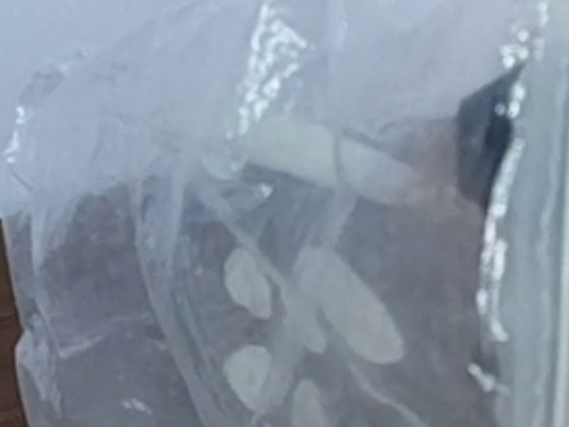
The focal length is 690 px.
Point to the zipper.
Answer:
(563, 318)

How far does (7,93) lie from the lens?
454 millimetres

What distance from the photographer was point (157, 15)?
18.25 inches

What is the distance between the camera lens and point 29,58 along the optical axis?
0.447m

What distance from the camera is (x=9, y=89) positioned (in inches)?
17.83
